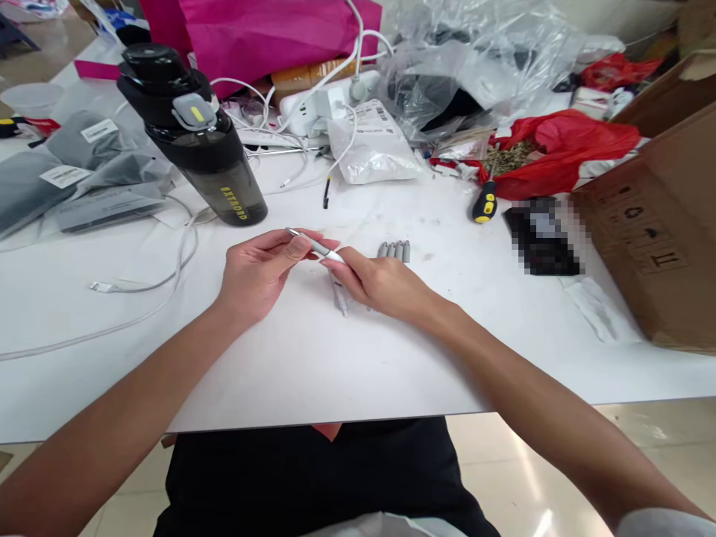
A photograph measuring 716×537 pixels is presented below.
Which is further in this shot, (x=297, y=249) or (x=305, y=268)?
(x=305, y=268)

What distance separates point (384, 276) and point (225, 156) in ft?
0.796

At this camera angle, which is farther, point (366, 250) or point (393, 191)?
point (393, 191)

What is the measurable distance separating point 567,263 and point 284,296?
1.503ft

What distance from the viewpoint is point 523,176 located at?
407mm

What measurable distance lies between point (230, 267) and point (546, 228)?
0.472 meters

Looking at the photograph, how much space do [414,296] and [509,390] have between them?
0.157m

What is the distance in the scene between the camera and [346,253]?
0.252m

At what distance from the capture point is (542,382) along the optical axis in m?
0.249

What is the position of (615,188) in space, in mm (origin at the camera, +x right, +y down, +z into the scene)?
(407, -169, 408)

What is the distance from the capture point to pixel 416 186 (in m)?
0.449

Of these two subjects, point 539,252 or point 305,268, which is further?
point 539,252

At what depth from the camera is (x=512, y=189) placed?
43.8 centimetres

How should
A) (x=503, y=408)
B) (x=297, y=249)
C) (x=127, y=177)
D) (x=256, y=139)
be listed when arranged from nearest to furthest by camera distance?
(x=297, y=249), (x=503, y=408), (x=127, y=177), (x=256, y=139)

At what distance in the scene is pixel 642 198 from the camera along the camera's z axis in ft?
1.242

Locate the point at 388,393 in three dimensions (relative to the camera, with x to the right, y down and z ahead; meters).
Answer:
(0.034, 0.192, 0.270)

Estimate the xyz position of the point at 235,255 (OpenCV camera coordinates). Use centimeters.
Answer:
(-12.8, -1.8, 23.4)

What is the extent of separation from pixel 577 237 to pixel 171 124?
1.919ft

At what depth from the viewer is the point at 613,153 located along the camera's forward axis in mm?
347

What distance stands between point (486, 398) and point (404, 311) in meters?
0.163

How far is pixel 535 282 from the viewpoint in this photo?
1.246 ft

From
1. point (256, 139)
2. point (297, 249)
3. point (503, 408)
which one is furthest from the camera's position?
point (256, 139)

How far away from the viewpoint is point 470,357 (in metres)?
0.256
